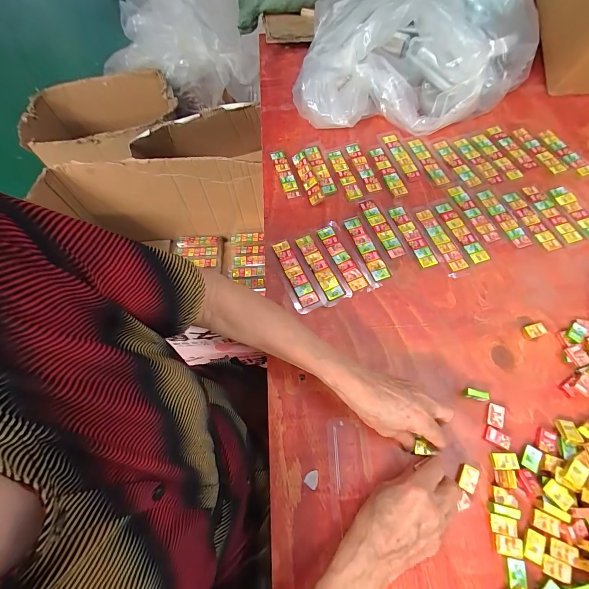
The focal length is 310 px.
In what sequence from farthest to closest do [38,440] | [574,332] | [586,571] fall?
1. [574,332]
2. [586,571]
3. [38,440]

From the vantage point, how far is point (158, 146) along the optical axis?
1.032 metres

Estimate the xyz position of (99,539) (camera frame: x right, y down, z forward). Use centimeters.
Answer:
(-13.0, 16.2, 20.4)

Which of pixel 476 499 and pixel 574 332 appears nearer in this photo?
pixel 476 499

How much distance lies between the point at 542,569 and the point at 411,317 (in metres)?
0.285

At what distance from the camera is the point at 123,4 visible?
51.22 inches

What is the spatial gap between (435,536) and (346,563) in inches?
3.41

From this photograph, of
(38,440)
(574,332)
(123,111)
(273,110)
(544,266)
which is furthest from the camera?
(123,111)

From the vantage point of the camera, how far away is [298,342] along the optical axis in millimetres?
345

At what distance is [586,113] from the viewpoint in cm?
60.8

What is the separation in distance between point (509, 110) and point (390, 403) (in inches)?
26.20

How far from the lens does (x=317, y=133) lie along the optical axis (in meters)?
0.619

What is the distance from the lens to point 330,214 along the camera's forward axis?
525mm

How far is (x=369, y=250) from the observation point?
485mm

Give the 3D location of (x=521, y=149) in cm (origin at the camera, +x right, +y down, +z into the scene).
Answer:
(41.5, -26.5, 56.3)

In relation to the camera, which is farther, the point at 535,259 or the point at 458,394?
the point at 535,259

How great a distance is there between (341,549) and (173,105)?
1591 mm

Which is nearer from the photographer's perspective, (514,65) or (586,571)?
(586,571)

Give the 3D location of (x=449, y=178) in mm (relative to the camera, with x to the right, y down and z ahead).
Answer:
(272, -204, 542)

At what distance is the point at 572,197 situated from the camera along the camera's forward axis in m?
0.507

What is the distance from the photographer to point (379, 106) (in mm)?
594

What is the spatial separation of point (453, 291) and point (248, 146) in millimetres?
963

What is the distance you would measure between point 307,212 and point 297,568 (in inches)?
18.61
